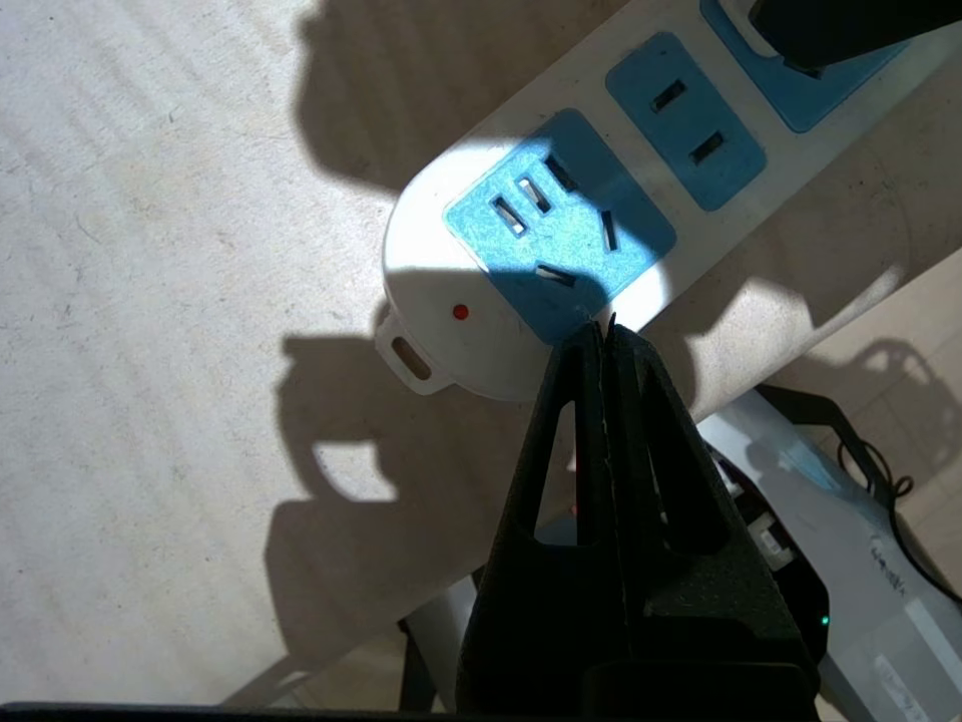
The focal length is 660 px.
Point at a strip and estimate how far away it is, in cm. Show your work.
Location: (545, 231)
Endpoints: (569, 51), (731, 251)
Span in the image = sqrt((731 - 569)^2 + (251 - 51)^2) = 257 px
Physical span: about 5.7 cm
Depth = focal length * physical span / span in the image = 660 * 5.7 / 257 = 14.6 cm
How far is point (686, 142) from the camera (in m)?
0.14
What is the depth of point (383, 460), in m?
0.16
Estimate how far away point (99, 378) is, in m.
0.15
